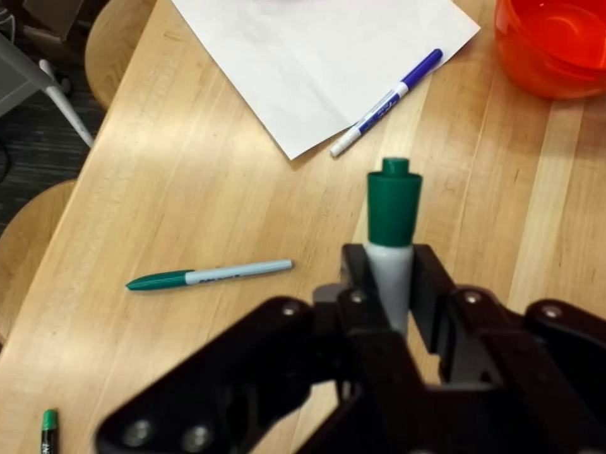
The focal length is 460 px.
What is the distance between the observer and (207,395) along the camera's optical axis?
0.089 m

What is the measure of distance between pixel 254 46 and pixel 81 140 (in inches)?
56.95

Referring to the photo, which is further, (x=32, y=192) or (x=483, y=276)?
(x=32, y=192)

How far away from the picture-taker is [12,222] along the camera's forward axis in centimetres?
81.0

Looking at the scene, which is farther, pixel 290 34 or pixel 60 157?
pixel 60 157

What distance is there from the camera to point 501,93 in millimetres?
417

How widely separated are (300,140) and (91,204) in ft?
0.657

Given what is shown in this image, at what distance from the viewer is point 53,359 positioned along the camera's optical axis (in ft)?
1.303

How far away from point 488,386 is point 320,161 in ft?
1.105

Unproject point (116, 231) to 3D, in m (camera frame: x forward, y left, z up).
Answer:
(0.420, 0.168, -0.004)

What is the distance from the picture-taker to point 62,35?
5.365 feet

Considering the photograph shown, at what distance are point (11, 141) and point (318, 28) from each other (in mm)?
1659

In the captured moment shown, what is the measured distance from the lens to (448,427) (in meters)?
0.081

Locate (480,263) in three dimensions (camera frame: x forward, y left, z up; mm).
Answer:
(385, -148, -30)

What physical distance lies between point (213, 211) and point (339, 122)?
14.0cm

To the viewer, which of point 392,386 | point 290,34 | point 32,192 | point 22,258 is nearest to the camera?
point 392,386

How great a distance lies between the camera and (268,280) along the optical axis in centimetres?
39.7

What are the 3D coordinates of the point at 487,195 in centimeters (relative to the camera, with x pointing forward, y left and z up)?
(39.8, -15.9, 2.7)

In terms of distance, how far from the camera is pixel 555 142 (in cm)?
40.2

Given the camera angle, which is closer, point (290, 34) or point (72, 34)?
point (290, 34)

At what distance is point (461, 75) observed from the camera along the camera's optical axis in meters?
0.425

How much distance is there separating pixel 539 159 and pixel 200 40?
336 mm

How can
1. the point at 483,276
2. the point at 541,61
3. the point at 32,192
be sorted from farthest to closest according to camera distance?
the point at 32,192, the point at 483,276, the point at 541,61
